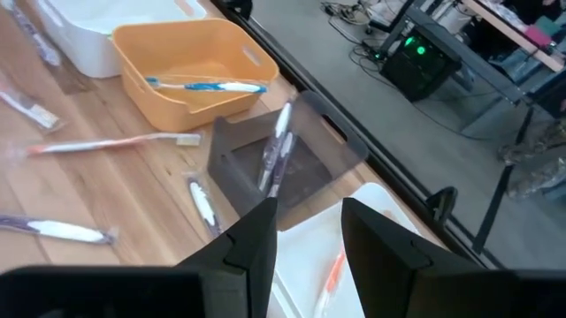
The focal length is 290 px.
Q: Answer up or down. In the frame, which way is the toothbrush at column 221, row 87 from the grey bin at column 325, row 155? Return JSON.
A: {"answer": "up"}
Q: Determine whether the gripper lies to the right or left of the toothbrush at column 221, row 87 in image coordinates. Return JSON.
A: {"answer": "right"}
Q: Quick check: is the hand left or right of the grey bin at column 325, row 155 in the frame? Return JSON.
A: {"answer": "left"}
